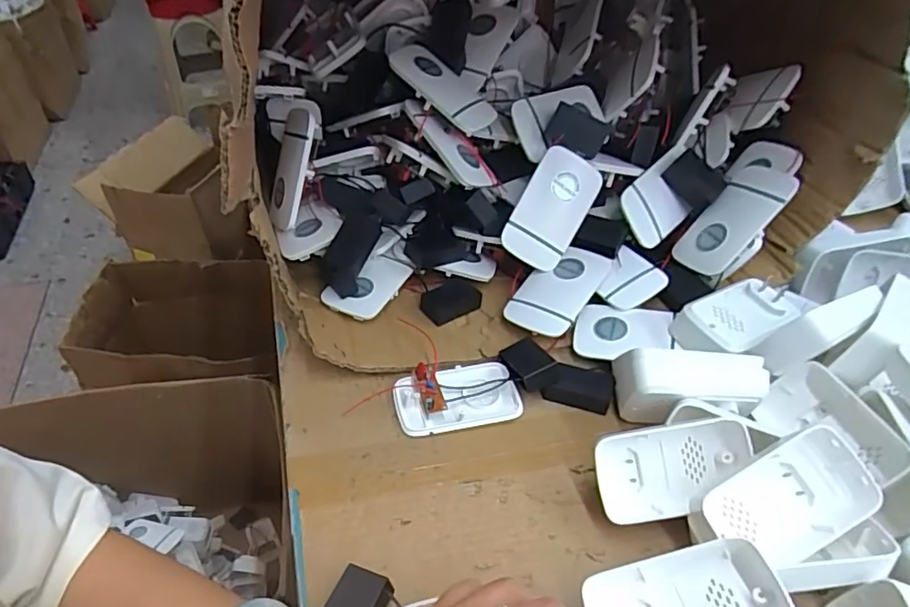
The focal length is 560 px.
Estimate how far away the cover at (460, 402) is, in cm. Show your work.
Endpoints: (394, 410), (516, 386)
Physical span ≈ 9.8 cm
Apparent span = sqrt((516 - 394)^2 + (410 - 386)^2) = 124 px
Depth = focal length * physical span / apparent span = 560 * 9.8 / 124 = 44.3 cm
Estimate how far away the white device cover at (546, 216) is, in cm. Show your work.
Endpoints: (580, 156), (521, 261)
Physical span ≈ 10.4 cm
Apparent span = sqrt((580 - 521)^2 + (261 - 156)^2) = 120 px
Depth = focal length * physical span / apparent span = 560 * 10.4 / 120 = 48.5 cm
